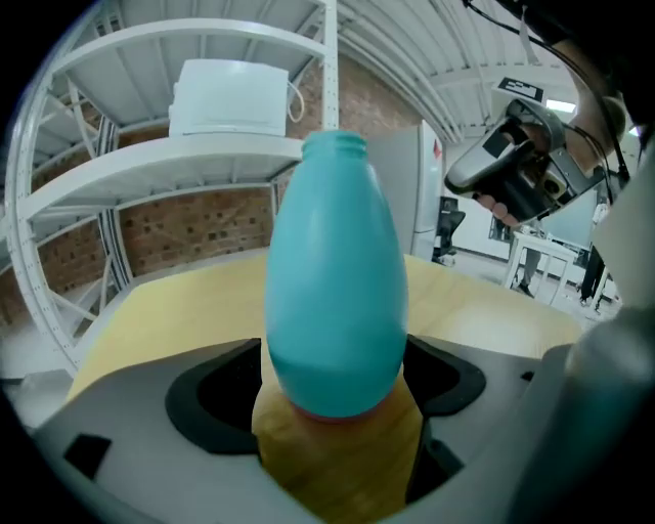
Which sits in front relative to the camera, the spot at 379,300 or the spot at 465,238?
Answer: spot at 379,300
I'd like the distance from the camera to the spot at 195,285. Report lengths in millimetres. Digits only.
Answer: 225
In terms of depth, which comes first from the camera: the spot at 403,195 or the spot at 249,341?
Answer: spot at 249,341
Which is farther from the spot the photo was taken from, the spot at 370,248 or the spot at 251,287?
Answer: spot at 251,287
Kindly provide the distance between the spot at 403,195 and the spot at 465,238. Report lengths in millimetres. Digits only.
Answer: 3158
